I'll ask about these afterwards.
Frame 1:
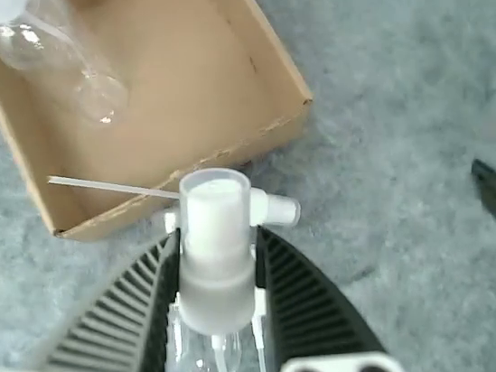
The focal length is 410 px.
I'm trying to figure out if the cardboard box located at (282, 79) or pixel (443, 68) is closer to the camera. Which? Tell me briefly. I'd say the cardboard box located at (282, 79).
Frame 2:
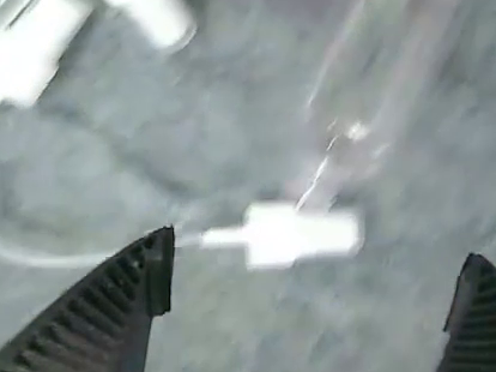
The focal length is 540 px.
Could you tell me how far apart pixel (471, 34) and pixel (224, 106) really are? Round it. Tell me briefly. Around 4 in.
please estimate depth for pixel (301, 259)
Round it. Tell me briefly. About 9 in.
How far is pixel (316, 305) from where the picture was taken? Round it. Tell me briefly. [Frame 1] 4 in, roughly.
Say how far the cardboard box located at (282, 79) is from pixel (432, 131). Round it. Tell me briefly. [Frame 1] My estimate is 4 in.
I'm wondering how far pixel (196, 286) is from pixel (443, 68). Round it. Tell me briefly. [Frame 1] It comes to 10 in.
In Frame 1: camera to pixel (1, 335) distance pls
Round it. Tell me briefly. Somewhere near 10 in.
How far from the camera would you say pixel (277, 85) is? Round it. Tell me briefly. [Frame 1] Its depth is about 10 in.
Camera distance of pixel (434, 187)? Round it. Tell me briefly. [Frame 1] Close to 11 in.
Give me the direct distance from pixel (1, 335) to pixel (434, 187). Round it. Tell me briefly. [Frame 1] Close to 11 in.
